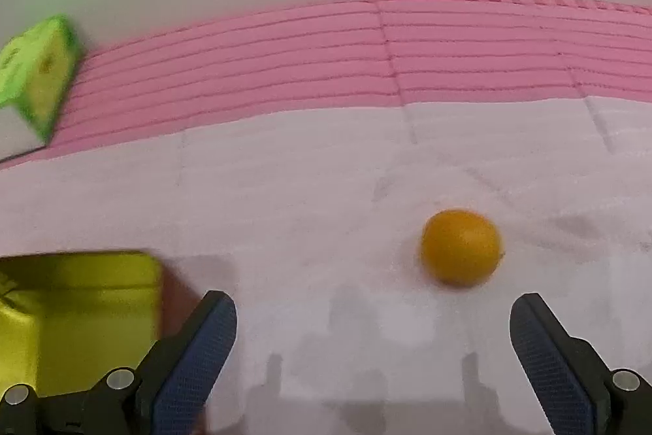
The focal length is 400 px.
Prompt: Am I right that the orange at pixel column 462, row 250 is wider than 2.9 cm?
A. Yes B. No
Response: A

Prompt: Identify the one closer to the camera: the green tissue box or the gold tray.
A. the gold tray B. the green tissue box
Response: A

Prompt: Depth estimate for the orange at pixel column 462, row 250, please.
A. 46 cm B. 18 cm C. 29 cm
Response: B

